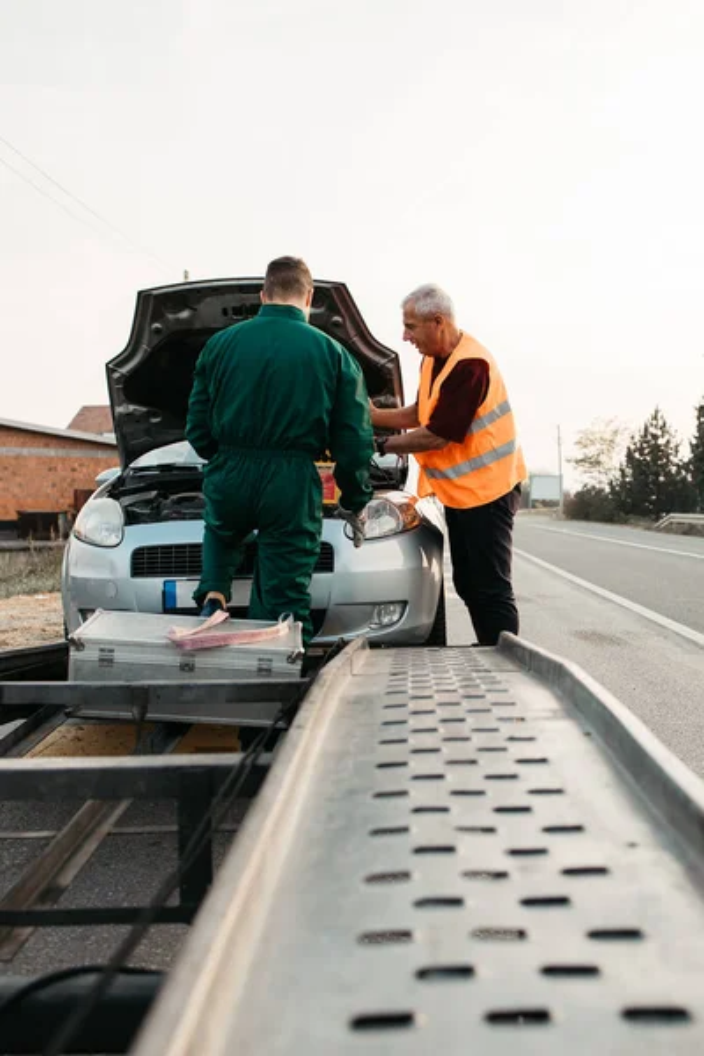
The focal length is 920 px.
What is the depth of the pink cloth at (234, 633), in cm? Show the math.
Endpoints: (169, 633), (291, 621)
Physical size ≈ 38.7 cm
Apparent size = √((291 - 169)² + (633 - 621)²) = 123 px
Depth = focal length · physical size / apparent size = 920 · 38.7 / 123 = 289.5 cm
